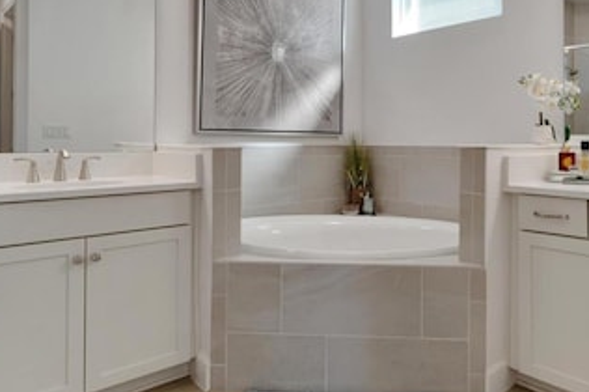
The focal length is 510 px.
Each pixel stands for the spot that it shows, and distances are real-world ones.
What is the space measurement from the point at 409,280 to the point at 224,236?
799mm

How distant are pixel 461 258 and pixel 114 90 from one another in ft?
6.01

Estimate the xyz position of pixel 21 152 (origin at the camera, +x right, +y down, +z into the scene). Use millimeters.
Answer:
(-1153, -216, 2481)

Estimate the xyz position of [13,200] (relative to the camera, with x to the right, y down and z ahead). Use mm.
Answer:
(-933, -6, 1990)

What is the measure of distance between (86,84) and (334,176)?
150cm

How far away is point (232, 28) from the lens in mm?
2932

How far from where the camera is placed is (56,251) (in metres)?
2.09

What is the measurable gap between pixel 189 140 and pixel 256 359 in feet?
4.05

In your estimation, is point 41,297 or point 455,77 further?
point 455,77

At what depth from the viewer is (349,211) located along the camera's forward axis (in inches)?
128

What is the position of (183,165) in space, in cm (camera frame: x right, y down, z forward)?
(-49, -16, 250)

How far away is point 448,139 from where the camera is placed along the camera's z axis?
9.71ft

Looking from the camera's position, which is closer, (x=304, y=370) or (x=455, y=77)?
(x=304, y=370)

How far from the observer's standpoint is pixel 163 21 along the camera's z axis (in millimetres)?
2757

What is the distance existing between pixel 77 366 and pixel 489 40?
2442 mm

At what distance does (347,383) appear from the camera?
2.19 meters

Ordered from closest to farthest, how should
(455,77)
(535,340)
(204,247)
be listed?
(535,340) < (204,247) < (455,77)

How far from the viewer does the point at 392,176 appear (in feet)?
10.4

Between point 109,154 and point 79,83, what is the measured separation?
359 millimetres

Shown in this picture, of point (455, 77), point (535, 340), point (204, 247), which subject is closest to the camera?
point (535, 340)

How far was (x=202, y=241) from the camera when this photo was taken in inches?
93.3

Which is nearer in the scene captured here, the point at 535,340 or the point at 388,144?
the point at 535,340

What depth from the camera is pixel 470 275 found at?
2014 millimetres
